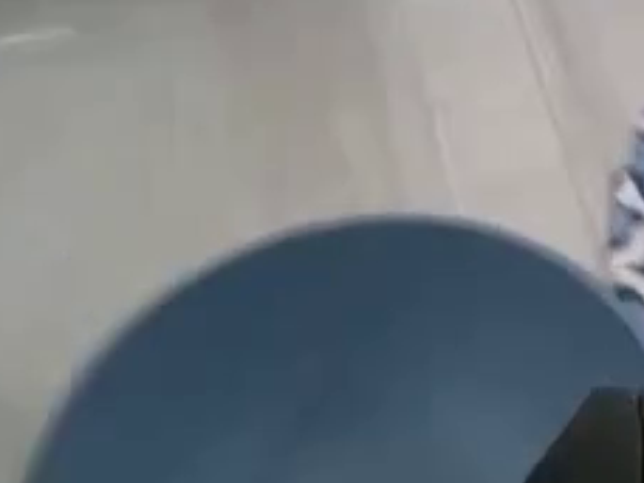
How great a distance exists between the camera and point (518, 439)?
0.256 metres

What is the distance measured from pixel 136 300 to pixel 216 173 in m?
0.067

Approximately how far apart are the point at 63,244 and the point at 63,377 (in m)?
0.065

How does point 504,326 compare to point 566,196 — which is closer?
point 504,326

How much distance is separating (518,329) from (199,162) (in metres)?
0.203

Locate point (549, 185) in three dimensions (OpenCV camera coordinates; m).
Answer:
(0.092, -0.023, 0.358)

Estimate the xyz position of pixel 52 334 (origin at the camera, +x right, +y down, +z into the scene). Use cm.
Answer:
(-9.6, 3.5, 36.5)

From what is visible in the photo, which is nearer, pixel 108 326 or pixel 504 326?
pixel 504 326

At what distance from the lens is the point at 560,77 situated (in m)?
0.399

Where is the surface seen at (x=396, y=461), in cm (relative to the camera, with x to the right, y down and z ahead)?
(2.3, 6.5, 26.8)

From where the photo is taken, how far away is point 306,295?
26.2cm

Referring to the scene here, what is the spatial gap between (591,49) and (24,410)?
0.905 feet

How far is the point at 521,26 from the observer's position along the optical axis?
1.401ft

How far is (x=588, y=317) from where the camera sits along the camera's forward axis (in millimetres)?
226

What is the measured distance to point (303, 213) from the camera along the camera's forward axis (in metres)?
0.379

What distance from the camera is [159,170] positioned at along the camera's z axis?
1.352 ft

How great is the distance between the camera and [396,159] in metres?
0.387

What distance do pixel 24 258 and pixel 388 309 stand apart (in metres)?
0.187

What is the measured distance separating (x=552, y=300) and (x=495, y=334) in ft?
0.078

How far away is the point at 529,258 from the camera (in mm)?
236
